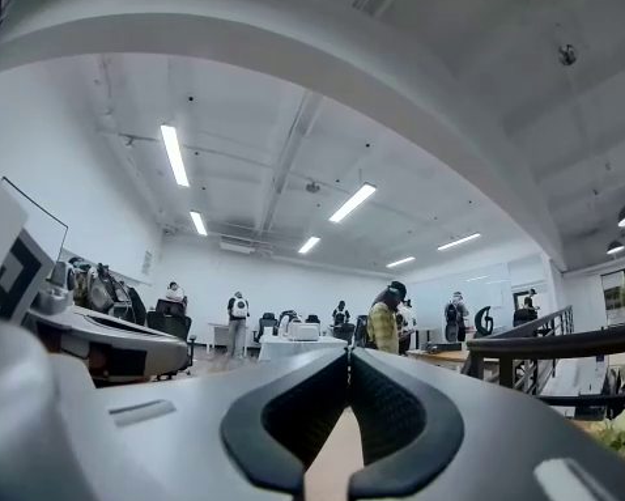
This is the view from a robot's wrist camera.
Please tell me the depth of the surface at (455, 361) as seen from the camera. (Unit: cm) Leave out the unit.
124.1
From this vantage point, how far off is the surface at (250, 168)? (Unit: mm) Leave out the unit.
3511
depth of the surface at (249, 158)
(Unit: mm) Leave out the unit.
3211
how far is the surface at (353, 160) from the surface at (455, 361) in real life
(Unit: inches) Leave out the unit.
130.6
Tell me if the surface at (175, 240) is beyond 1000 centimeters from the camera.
no
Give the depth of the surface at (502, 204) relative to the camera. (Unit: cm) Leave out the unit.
142.2
